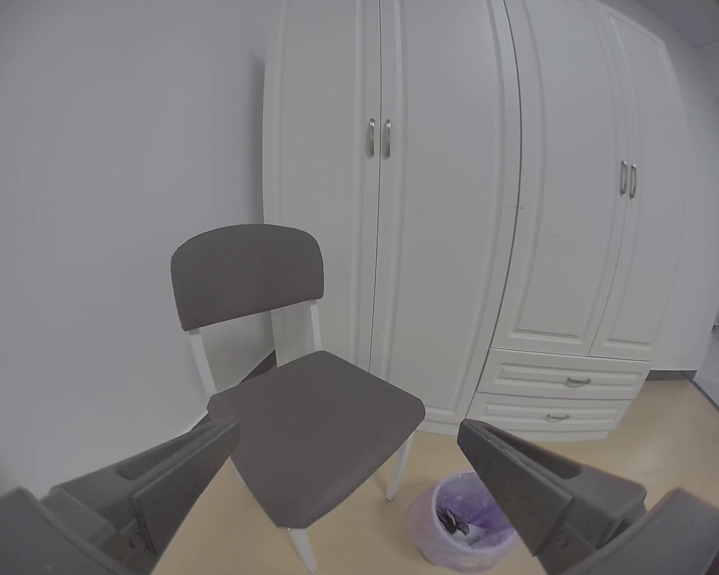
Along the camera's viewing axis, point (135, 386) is 50 cm out.
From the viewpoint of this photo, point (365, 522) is 53 cm away.
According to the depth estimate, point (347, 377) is 58 cm from the camera.
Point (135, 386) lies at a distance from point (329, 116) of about 100 cm.
